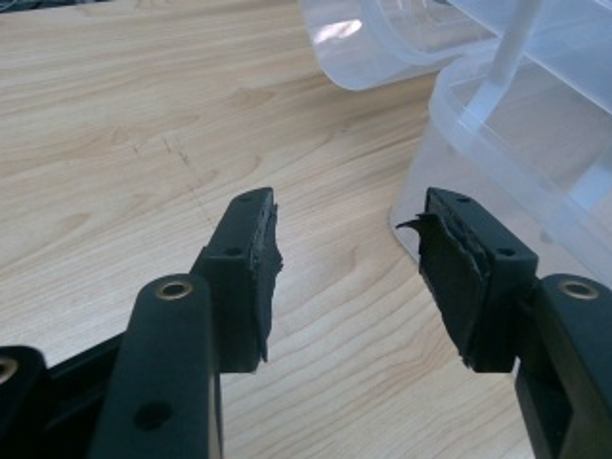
Do you have the box in sight?
Yes
distance from camera to the point at (190, 123), in cm?
30.9 cm
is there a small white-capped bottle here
No
Does the point at (173, 35) appear closer to the camera than the point at (534, 173) in this picture?
No
